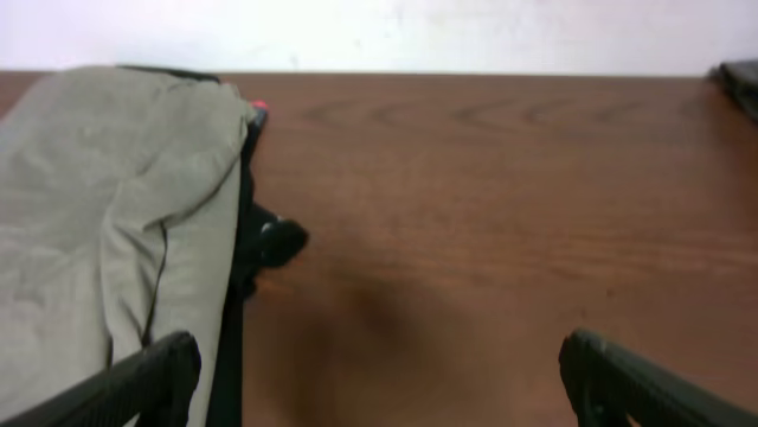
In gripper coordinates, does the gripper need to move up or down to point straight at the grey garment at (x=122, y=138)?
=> Down.
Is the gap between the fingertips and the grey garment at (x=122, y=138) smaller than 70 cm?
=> Yes.
